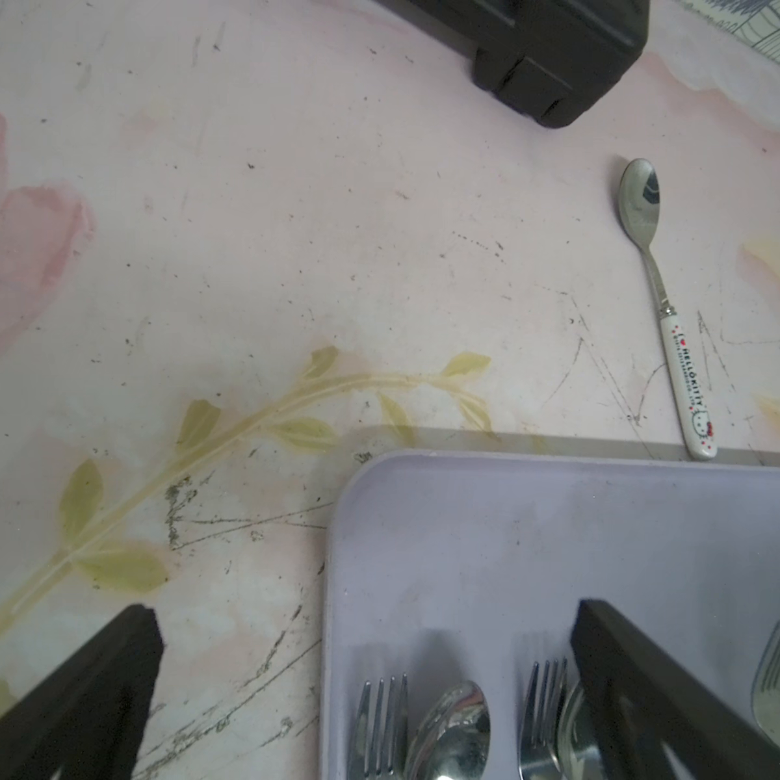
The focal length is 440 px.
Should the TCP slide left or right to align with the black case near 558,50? right
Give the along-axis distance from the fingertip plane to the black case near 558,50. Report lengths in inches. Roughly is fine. about 8 in
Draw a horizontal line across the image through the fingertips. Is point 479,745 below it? yes
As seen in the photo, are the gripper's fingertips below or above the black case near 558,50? below
